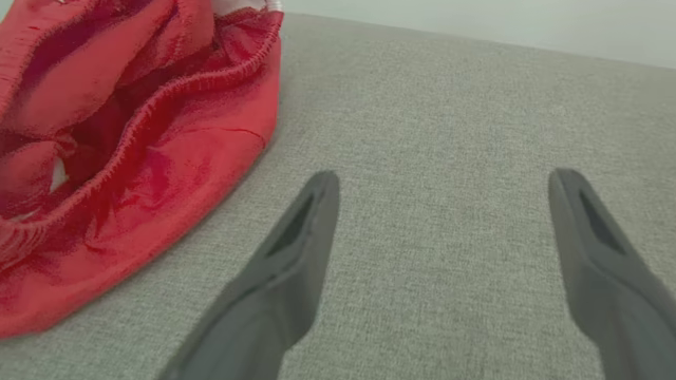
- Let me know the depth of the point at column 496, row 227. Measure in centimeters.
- 23.0 centimeters.
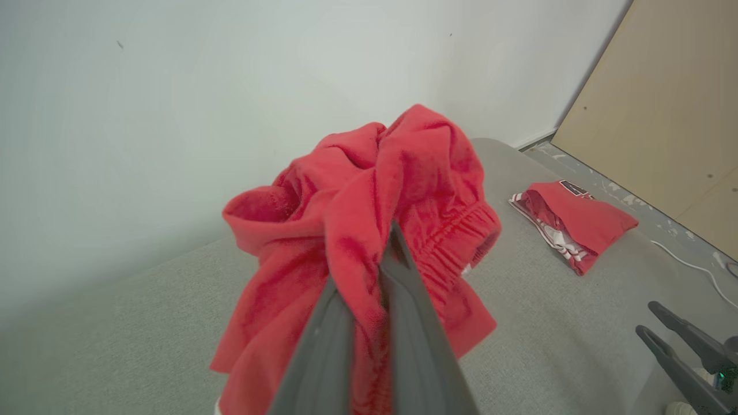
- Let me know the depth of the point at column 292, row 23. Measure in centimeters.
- 41.4 centimeters.
